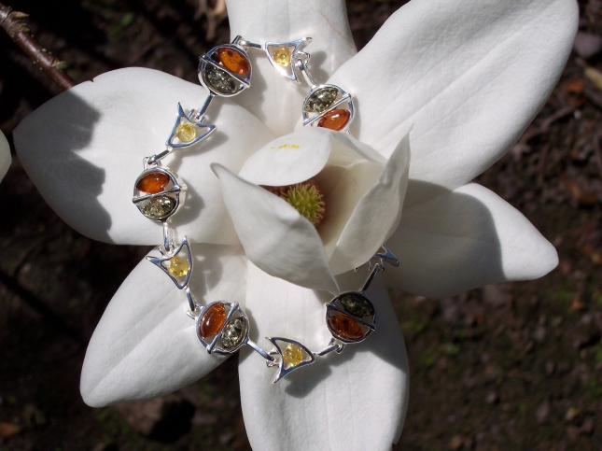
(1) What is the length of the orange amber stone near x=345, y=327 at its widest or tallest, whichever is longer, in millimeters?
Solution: 11 millimetres
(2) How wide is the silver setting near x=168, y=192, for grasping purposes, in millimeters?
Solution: 14 millimetres
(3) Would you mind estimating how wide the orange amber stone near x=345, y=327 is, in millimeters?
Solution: 6 millimetres
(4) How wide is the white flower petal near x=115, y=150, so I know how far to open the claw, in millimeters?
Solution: 47 millimetres
